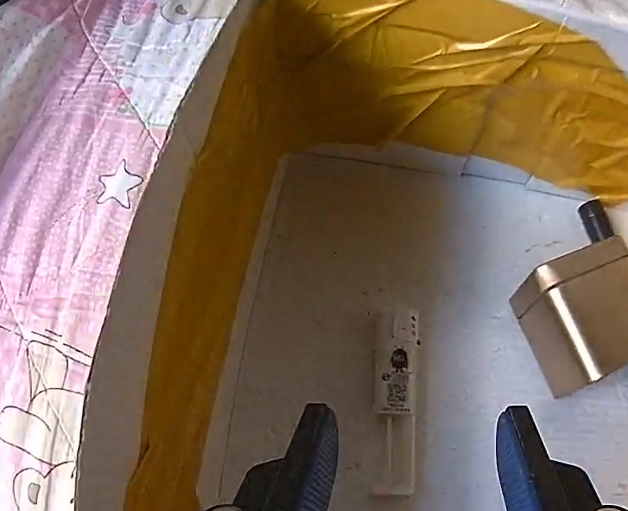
Is it more than 0.32 m from the camera to the white foam box seen at x=175, y=180?
A: No
B: Yes
A
is the brushed gold metal tin seen at x=588, y=314 more distant from the lens than the slim white rectangular stick seen at x=397, y=390
A: No
B: Yes
A
Estimate the camera's range to point x=530, y=78.
A: 0.13 m
B: 0.19 m
C: 0.28 m
B
Between the white foam box seen at x=175, y=180 and the slim white rectangular stick seen at x=397, y=390, what's the distance?
A: 0.19 m
B: 0.09 m
C: 0.13 m
C
